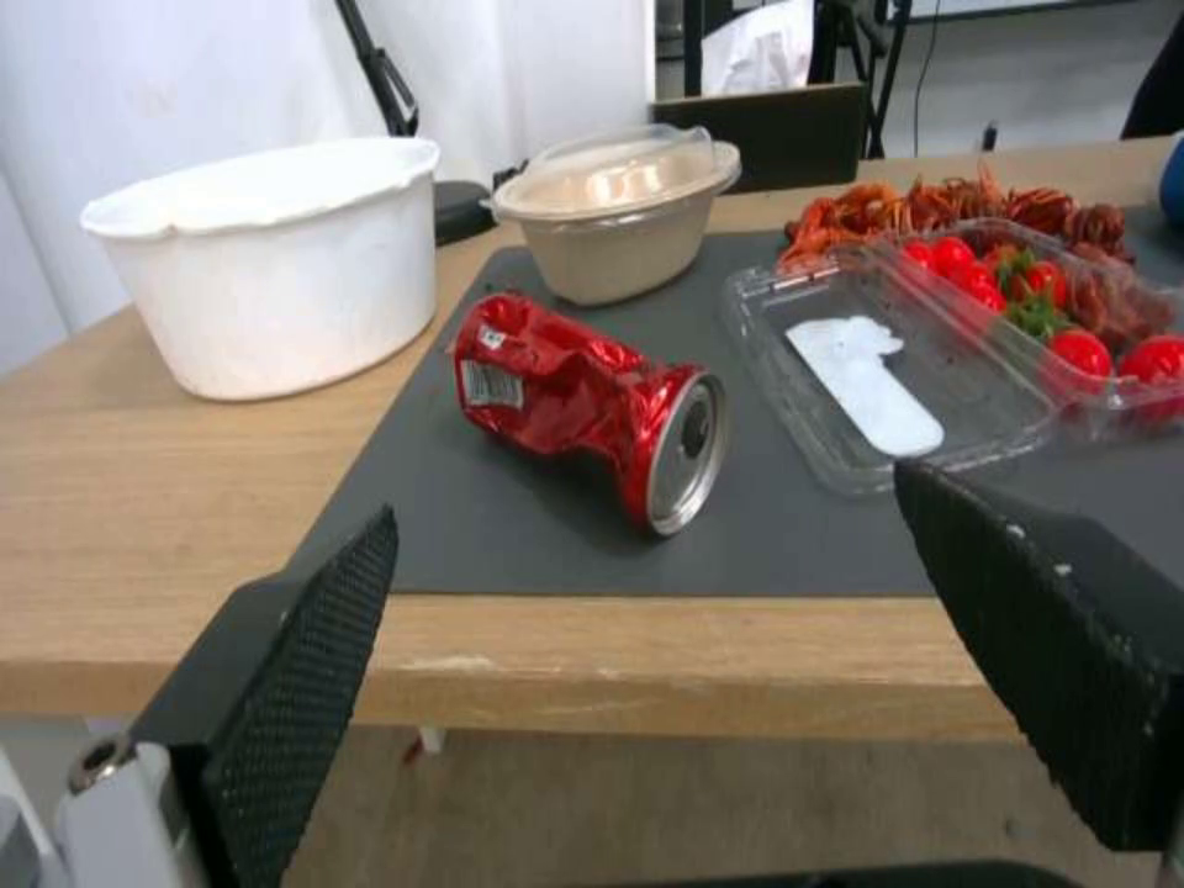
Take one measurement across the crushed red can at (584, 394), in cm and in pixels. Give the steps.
True size ≈ 13.2 cm
Endpoints: (464, 320), (717, 476)
Size in pixels = √((717 − 464)² + (476 − 320)²) = 297 px
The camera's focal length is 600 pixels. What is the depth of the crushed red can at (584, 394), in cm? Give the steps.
Depth = focal length × true size ÷ size in pixels = 600 × 13.2 ÷ 297 = 26.7 cm
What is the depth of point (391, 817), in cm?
103.7
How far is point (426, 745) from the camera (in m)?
1.135
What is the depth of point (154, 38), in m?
0.753
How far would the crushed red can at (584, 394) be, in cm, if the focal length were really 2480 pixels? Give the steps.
Depth = focal length × true size ÷ size in pixels = 2480 × 13.2 ÷ 297 = 110.2 cm
